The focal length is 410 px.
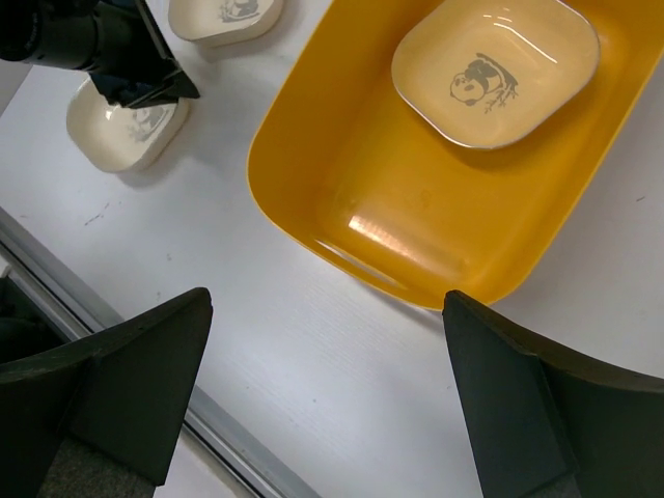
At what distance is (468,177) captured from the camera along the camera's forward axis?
13.97 inches

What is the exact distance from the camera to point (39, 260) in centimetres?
49.2

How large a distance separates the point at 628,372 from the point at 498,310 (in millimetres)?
264

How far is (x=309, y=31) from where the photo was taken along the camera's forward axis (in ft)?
1.45

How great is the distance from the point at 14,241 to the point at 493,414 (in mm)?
616

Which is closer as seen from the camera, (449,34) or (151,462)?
(151,462)

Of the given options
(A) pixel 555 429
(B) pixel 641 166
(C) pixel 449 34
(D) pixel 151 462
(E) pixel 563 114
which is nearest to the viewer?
(A) pixel 555 429

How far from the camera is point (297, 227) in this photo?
307mm

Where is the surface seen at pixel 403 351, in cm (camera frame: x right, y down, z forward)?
(5.2, 8.9, 34.3)

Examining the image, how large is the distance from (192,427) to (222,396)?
0.04 metres

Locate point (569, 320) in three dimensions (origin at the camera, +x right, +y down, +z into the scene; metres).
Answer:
(0.176, 0.057, 0.312)

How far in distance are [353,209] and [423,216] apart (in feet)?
0.21

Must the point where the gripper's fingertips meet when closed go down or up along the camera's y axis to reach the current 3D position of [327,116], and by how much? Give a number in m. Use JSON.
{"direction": "up", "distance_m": 0.130}

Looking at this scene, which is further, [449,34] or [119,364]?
[449,34]

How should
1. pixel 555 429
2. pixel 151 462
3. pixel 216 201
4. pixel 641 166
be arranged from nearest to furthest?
1. pixel 555 429
2. pixel 151 462
3. pixel 641 166
4. pixel 216 201

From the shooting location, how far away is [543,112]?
32.5 centimetres

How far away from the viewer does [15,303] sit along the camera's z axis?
477 mm

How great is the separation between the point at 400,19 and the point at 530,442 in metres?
0.38

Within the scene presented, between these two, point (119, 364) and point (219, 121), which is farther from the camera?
point (219, 121)

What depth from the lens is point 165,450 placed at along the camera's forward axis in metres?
0.11

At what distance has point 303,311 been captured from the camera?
37.7 cm

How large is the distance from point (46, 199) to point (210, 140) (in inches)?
9.62

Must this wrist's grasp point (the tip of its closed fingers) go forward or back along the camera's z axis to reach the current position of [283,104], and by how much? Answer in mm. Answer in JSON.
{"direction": "forward", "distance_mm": 151}

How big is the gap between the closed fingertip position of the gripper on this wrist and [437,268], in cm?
21.6

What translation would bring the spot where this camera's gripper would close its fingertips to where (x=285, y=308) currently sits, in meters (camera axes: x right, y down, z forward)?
(-0.046, 0.040, 0.234)

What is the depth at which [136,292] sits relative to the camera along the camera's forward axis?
439mm

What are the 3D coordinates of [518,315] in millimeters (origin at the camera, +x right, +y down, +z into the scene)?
(141, 56, 323)
